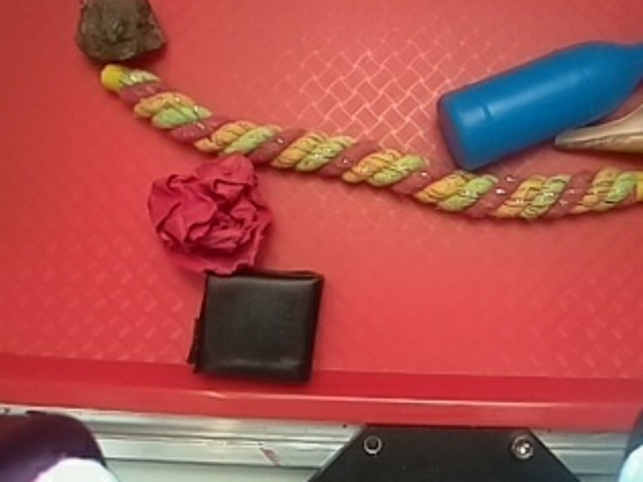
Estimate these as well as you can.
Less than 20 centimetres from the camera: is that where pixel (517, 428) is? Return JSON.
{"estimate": false}
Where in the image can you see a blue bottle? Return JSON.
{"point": [564, 94]}
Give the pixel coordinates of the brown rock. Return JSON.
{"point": [117, 23]}
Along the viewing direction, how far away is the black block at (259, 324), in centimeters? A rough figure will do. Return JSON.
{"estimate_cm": 27}
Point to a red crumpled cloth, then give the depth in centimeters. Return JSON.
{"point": [208, 216], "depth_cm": 28}
